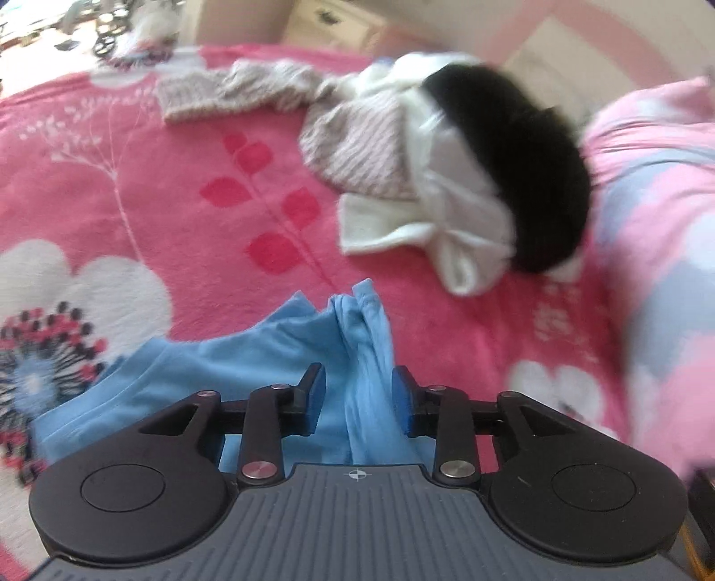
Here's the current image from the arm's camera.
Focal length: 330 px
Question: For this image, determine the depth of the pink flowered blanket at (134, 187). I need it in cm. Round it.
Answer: 25

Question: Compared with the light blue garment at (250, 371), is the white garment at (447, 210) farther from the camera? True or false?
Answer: True.

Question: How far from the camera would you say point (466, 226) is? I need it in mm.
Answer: 324

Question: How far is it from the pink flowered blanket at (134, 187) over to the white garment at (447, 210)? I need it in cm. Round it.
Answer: 31

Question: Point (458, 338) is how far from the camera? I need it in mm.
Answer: 310

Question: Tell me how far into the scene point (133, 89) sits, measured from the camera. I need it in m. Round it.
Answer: 0.31

